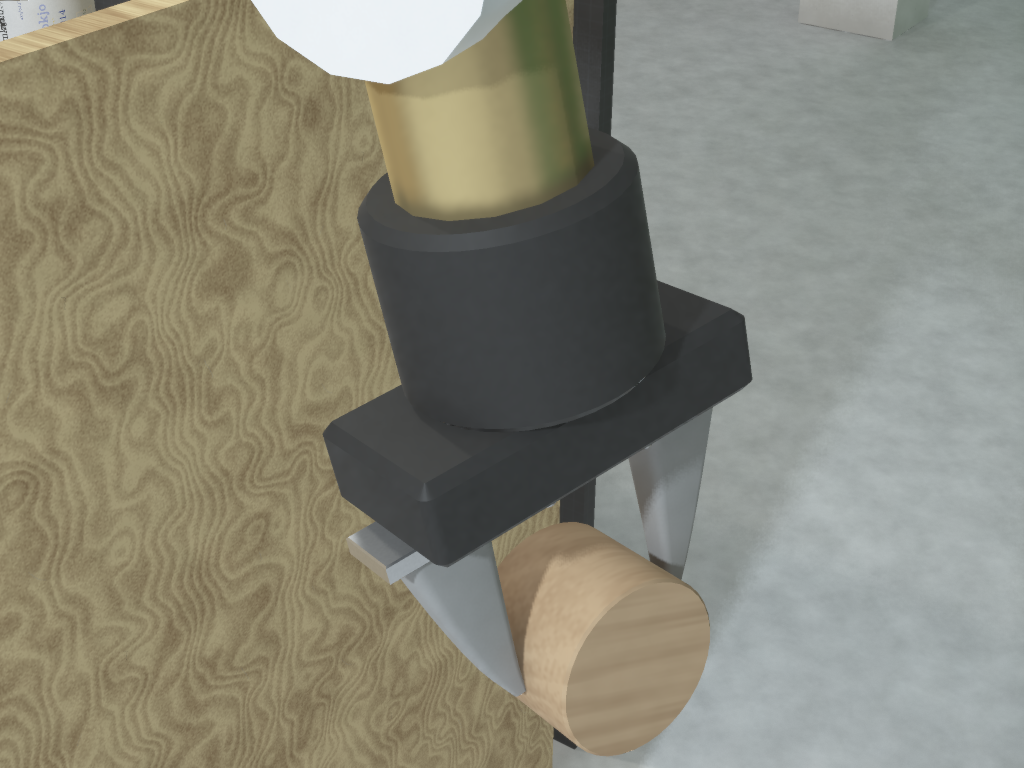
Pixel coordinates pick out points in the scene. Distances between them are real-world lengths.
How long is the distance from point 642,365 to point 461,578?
0.252 feet

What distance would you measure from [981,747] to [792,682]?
20.9 cm

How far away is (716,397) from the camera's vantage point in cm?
39.9

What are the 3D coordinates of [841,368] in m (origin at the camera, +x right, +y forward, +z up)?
(0.502, 2.207, 0.024)

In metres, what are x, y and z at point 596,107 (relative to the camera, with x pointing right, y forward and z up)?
(0.068, 1.161, 0.222)

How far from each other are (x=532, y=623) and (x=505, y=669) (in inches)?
0.60

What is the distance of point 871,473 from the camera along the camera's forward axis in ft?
6.458

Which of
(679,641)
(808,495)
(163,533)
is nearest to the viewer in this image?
(679,641)

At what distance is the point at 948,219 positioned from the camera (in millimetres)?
2671

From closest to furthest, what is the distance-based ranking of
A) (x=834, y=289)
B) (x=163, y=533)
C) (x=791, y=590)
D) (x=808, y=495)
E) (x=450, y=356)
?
1. (x=450, y=356)
2. (x=163, y=533)
3. (x=791, y=590)
4. (x=808, y=495)
5. (x=834, y=289)

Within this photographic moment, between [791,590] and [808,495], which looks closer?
[791,590]

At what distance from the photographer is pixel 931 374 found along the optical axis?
2194 millimetres

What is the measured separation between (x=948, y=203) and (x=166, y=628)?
2.281 meters

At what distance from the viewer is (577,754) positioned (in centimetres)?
152.3

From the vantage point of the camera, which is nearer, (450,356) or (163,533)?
(450,356)

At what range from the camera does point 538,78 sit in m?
0.331

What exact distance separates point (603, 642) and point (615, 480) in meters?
1.548

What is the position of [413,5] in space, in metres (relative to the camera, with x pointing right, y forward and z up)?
(-0.021, 0.303, 0.079)

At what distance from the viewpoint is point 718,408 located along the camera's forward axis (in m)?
2.108

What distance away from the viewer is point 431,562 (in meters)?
0.379

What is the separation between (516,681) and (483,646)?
0.068 feet

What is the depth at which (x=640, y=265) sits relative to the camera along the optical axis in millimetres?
359
